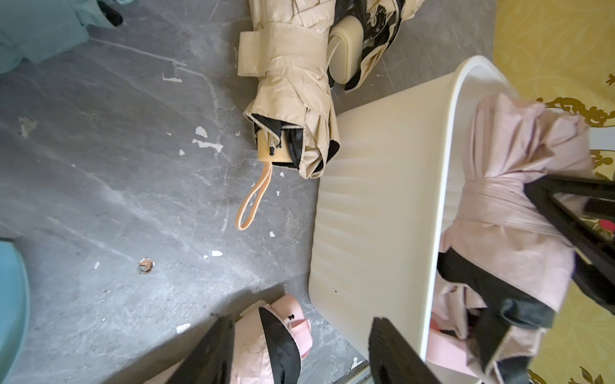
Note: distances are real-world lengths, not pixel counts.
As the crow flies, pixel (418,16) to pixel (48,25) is 16.1 in.
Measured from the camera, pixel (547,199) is 6.2 in away.
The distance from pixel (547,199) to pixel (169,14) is 10.9 in.
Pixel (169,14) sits 6.8 in from the camera.
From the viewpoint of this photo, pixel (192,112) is 7.3 in away.
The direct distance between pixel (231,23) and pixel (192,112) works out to 3.1 in.
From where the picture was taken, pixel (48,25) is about 4.4 in away.
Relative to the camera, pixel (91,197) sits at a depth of 6.0 in.
